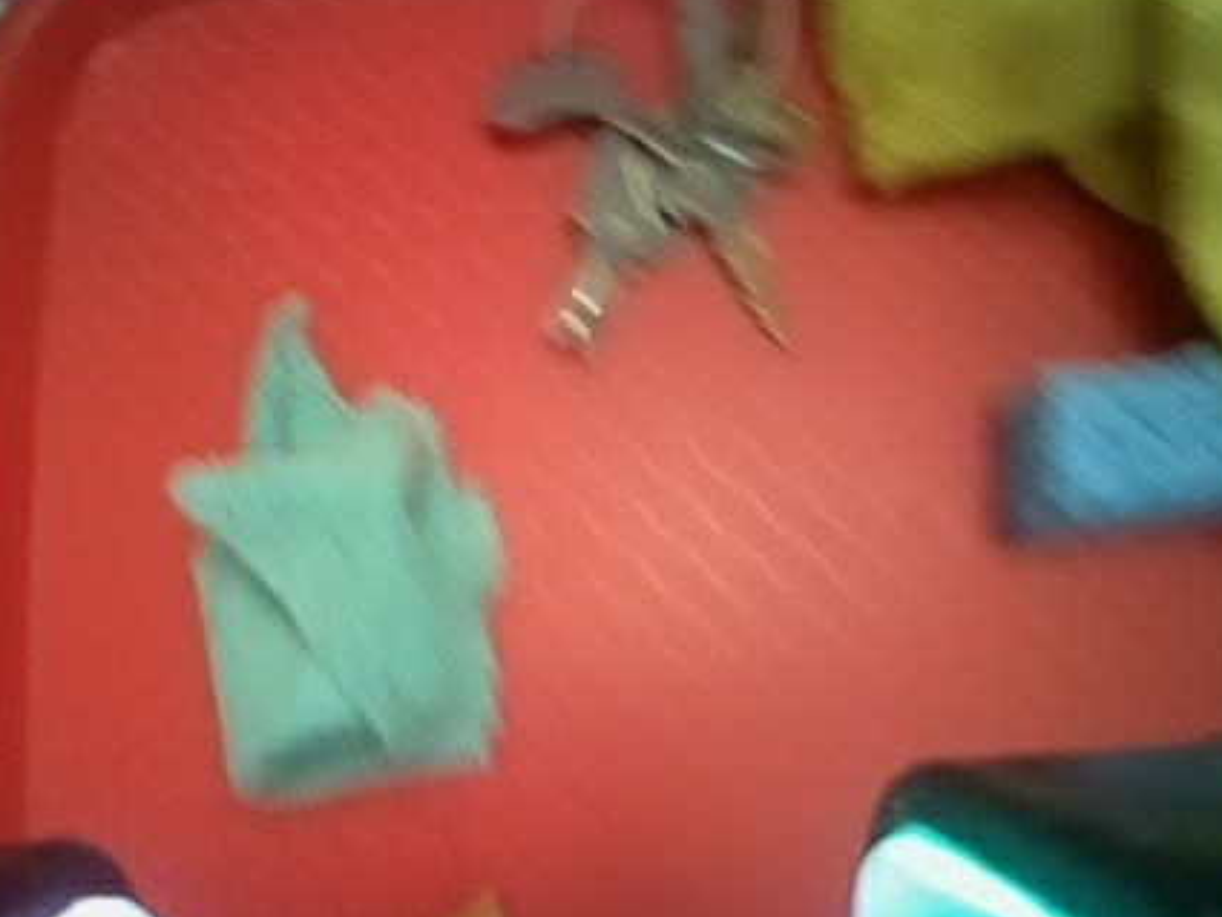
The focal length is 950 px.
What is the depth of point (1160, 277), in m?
0.204
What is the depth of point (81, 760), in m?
0.208
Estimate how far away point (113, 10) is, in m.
0.225
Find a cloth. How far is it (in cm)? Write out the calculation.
Position in the image: (346, 564)
Edge pixels: (294, 300), (387, 774)
Span in pixels = √((387 - 294)² + (774 - 300)²) = 483 px
Real span ≈ 10.9 cm
Distance = focal length × real span / span in pixels = 950 × 10.9 / 483 = 21.4 cm
